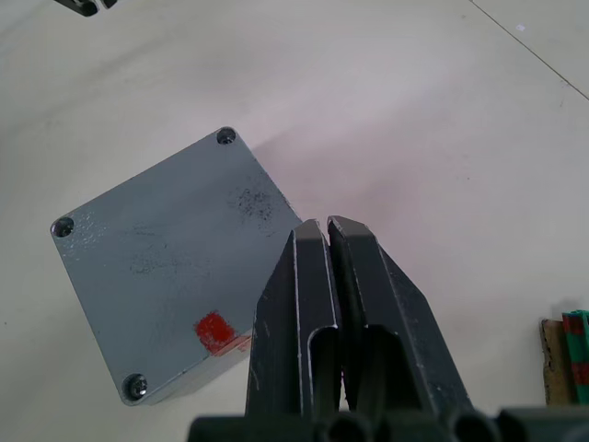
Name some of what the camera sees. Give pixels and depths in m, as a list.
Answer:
- lid [157,276]: 0.119 m

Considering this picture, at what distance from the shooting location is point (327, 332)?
0.060 m

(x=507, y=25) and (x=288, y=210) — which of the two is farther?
(x=507, y=25)

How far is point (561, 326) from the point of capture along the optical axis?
153mm

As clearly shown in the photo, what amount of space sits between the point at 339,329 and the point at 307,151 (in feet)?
0.489

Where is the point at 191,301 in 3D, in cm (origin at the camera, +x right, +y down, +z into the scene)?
(-3.3, 2.6, 11.5)

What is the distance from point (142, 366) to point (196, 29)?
218mm

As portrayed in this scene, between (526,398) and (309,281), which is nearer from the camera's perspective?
(309,281)

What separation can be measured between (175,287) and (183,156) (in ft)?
0.172

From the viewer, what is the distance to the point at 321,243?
3.26 inches

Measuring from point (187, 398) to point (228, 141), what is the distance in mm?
105

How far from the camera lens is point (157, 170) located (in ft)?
0.452

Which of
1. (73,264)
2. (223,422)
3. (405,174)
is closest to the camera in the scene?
(223,422)

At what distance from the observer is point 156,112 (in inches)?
8.45

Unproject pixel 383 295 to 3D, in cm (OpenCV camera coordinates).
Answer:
(1.6, 1.4, 6.5)

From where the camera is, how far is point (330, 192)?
7.41 inches

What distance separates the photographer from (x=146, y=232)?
4.97 inches

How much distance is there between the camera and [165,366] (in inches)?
4.24
